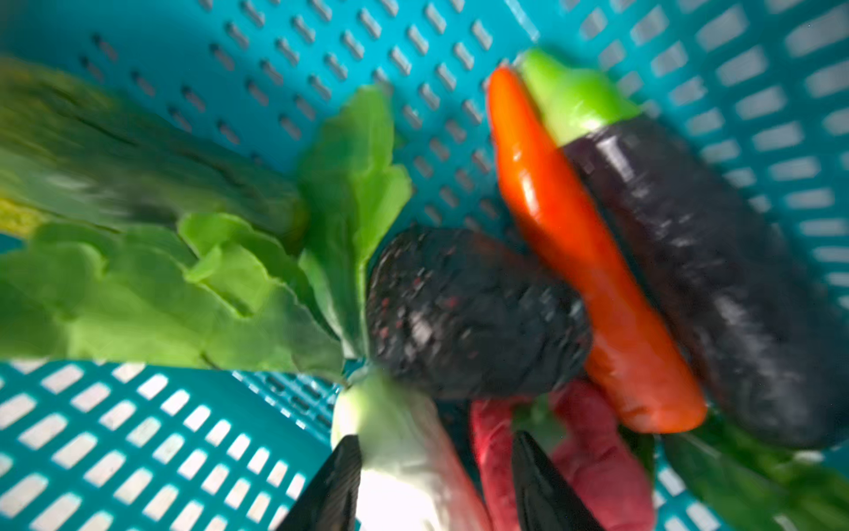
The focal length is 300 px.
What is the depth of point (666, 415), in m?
0.10
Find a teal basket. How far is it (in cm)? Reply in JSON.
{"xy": [275, 69], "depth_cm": 11.1}
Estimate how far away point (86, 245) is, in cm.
8.1
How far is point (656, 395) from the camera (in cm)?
9.9
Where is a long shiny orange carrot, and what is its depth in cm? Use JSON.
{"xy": [578, 257], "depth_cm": 9.4}
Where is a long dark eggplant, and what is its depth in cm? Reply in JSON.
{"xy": [712, 275], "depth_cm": 8.7}
